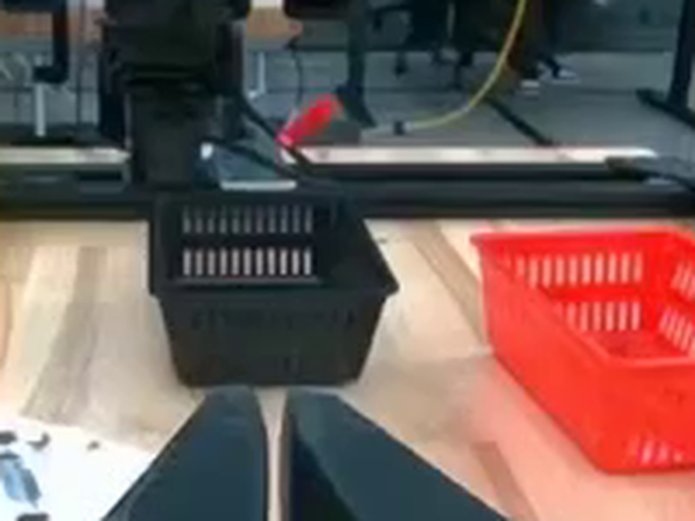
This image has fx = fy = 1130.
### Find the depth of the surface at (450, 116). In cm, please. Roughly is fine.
Approximately 433 centimeters.

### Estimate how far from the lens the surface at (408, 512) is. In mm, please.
79 millimeters, roughly.

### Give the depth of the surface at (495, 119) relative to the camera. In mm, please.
Maybe 4390 millimeters.

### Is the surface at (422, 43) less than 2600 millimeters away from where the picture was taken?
nope

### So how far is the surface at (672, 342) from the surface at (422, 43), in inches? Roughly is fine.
roughly 162 inches

